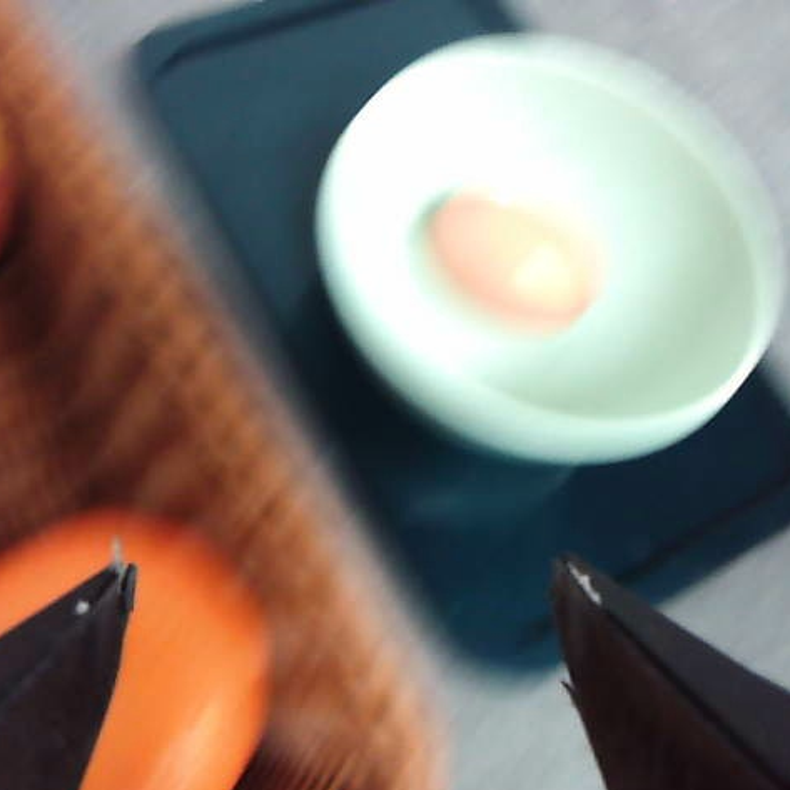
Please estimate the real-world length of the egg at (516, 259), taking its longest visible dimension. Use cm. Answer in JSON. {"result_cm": 6.7}
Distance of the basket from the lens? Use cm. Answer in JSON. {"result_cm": 22.9}
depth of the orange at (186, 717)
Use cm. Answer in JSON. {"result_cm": 15.9}
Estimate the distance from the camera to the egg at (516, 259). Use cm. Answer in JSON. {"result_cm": 27.4}
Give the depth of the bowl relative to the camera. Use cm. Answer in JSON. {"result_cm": 28.2}
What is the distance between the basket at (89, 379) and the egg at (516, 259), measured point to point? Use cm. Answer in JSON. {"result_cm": 15.3}
